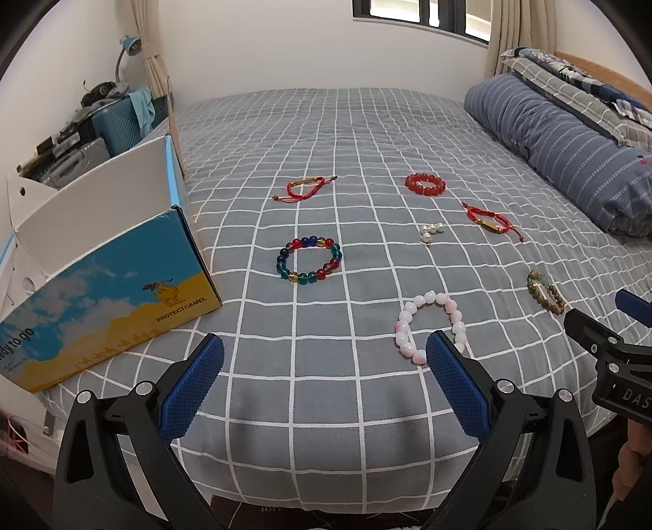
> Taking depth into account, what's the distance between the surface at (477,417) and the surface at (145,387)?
~11.0 cm
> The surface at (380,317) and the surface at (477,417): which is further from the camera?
the surface at (380,317)
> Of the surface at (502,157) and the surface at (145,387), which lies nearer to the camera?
the surface at (145,387)
